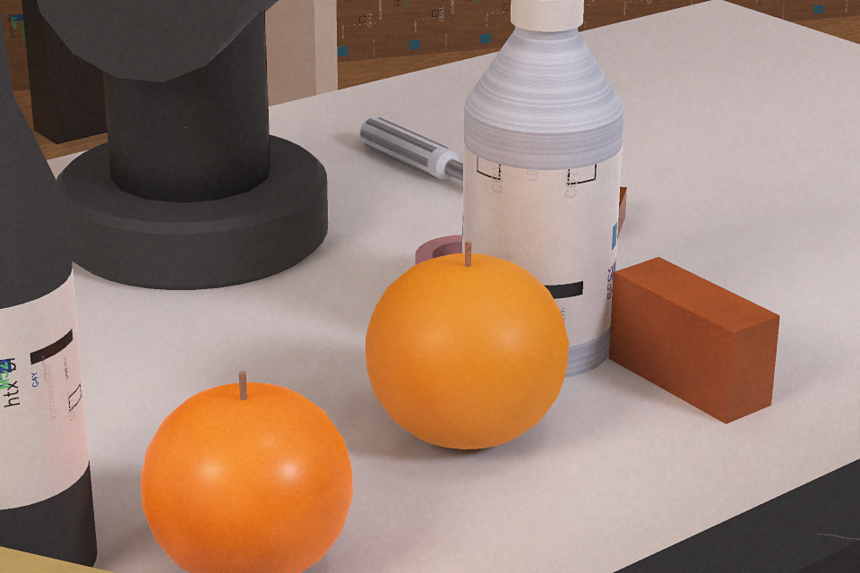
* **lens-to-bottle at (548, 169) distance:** 74.9 cm
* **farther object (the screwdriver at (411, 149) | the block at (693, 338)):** the screwdriver
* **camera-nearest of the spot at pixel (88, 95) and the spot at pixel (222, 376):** the spot at pixel (222, 376)
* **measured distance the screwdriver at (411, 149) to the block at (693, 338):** 28.8 cm
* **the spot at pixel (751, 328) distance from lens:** 74.4 cm
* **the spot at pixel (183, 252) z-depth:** 85.7 cm
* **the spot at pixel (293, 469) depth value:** 61.6 cm
